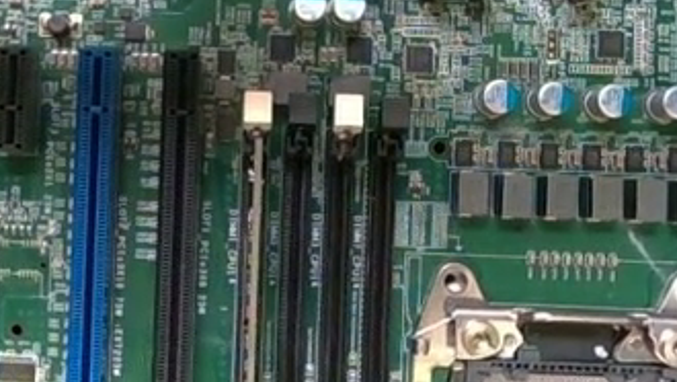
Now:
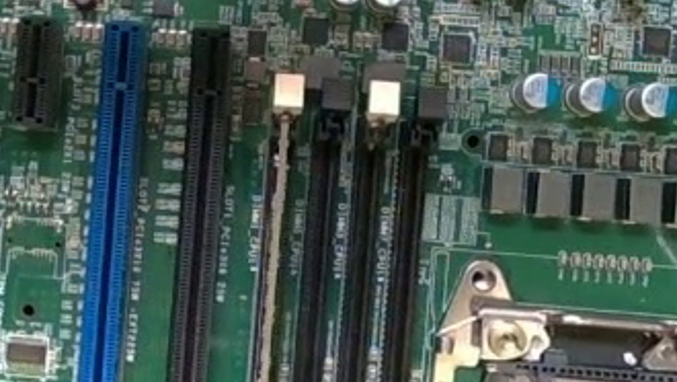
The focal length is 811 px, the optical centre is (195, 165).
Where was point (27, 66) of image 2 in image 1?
[6, 94]
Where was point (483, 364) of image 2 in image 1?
[458, 364]
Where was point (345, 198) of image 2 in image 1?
[318, 208]
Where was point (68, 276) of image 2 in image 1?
[54, 295]
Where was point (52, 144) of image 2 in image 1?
[33, 168]
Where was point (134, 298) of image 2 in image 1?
[118, 314]
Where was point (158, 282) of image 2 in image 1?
[141, 297]
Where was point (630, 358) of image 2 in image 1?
[601, 351]
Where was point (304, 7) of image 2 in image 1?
[270, 25]
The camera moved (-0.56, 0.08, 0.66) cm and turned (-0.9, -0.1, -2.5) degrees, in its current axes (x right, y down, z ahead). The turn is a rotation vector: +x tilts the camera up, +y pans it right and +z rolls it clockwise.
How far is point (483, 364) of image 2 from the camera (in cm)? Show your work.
In image 1: (458, 364)
Lens distortion: small
With the camera's turn undone = (458, 364) rotated by (0.9, 0.1, 2.5) degrees = (450, 362)
Disparity in x = 450 - 483 = -33 px
Pixels from centre = 450 - 195 = 255 px
Depth = (focal length * move right - pixels from centre * move ahead) / disparity = (811 * (-0.56) - 255 * 0.66) / (-33) = (-454.16 - 168.3) / (-33) = -622.46 / (-33) = 18.9 cm
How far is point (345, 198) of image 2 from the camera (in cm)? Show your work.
In image 1: (318, 208)
Lens distortion: small
With the camera's turn undone = (318, 208) rotated by (0.9, 0.1, 2.5) degrees = (318, 201)
Disparity in x = 318 - 345 = -27 px
Pixels from centre = 318 - 195 = 123 px
Depth = (focal length * move right - pixels from centre * move ahead) / disparity = (811 * (-0.56) - 123 * 0.66) / (-27) = (-454.16 - 81.18) / (-27) = -535.34 / (-27) = 19.8 cm
